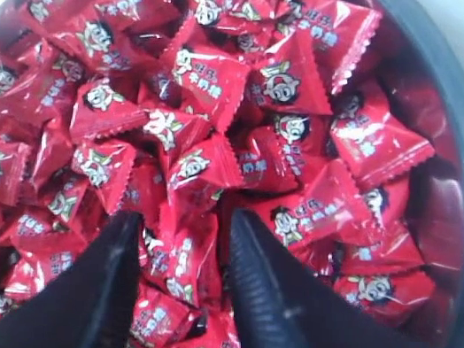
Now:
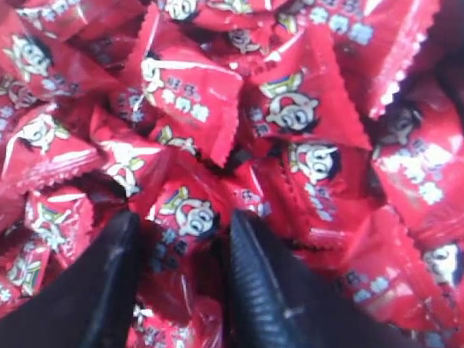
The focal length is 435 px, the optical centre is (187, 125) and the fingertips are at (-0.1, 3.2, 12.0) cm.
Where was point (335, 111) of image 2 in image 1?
[309, 88]
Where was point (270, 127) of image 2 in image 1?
[265, 99]
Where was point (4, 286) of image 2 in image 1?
[38, 222]
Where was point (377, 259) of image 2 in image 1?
[330, 193]
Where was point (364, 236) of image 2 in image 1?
[322, 178]
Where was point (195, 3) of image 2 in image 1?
[217, 14]
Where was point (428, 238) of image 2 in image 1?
[364, 181]
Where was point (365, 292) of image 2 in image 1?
[320, 213]
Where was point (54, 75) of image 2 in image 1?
[113, 51]
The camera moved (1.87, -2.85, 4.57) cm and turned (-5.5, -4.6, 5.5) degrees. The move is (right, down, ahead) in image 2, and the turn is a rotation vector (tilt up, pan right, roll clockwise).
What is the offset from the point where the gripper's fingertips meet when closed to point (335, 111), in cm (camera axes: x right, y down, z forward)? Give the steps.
Match in image 1: (309, 88)
Lens distortion: small
Corrected for the turn = (309, 88) rotated by (5.5, 4.6, -5.5) degrees = (343, 30)
Parallax in y = 30 - 111 = -81 px
Pixels from centre = 30 - 125 = -95 px
Depth = (focal length · move down - pixels from centre · move ahead) / parallax = (435 · (-2.85) - (-95) · 4.57) / (-81) = (-1239.75 - (-434.15)) / (-81) = -805.6 / (-81) = 9.9 cm
Right of the camera = (x - centre x) · depth / focal length = (335 - 187) · 9.9 / 435 = 3.4 cm
Down from the camera = (y - centre y) · depth / focal length = (111 - 125) · 9.9 / 435 = -0.3 cm
Offset = (right, down, depth) - fingertips = (3.4, -0.3, 9.9) - (-0.1, 3.2, 12.0) = (3.5, -3.5, -2.1) cm
Is that point where the fingertips would close? no
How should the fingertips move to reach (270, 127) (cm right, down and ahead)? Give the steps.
Match in image 1: (265, 99)
Lens distortion: small
Corrected for the turn = (265, 99) rotated by (5.5, 4.6, -5.5) degrees = (298, 47)
Parallax in y = 47 - 127 = -80 px
Pixels from centre = 47 - 125 = -78 px
Depth = (focal length · move down - pixels from centre · move ahead) / parallax = (435 · (-2.85) - (-78) · 4.57) / (-80) = (-1239.75 - (-356.46)) / (-80) = -883.29 / (-80) = 11.0 cm
Right of the camera = (x - centre x) · depth / focal length = (270 - 187) · 11.0 / 435 = 2.1 cm
Down from the camera = (y - centre y) · depth / focal length = (127 - 125) · 11.0 / 435 = 0.1 cm
Offset = (right, down, depth) - fingertips = (2.1, 0.1, 11.0) - (-0.1, 3.2, 12.0) = (2.2, -3.1, -1.0) cm
Is that point where the fingertips would close? no
